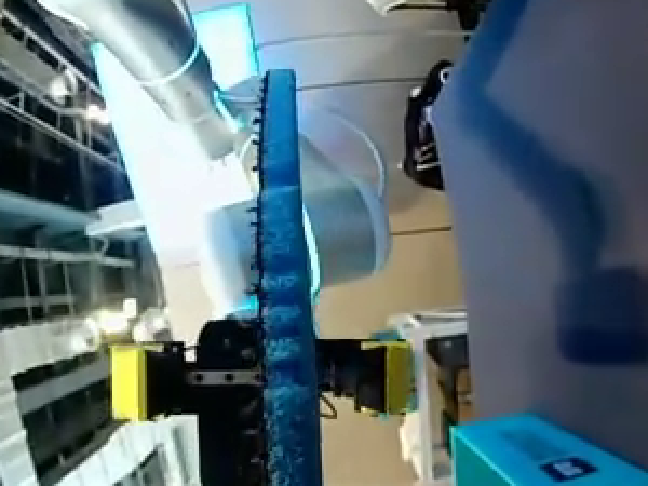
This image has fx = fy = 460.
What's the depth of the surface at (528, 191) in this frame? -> It's 2.0 ft away.
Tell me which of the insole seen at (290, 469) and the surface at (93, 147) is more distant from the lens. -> The surface at (93, 147) sits farther back.
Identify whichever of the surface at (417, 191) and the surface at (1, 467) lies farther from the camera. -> It's the surface at (1, 467).
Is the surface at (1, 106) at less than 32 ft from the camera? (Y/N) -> Y
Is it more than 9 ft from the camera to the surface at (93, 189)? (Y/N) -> Y
